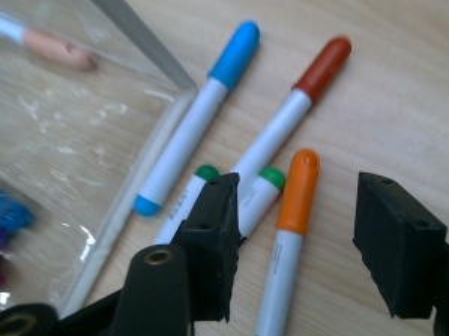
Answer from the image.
Input: Between the red-capped marker at (290, 108) and the orange-capped marker at (293, 213), how far is it (centimeters)?
Output: 6.1 centimetres.
Input: Do you know how wide the blue-capped marker at (200, 119) is (centimeters)?
Output: 1.4 centimetres.
Input: What is the longest measurement of the blue-capped marker at (200, 119) (centimeters)?
Output: 13.3 centimetres.
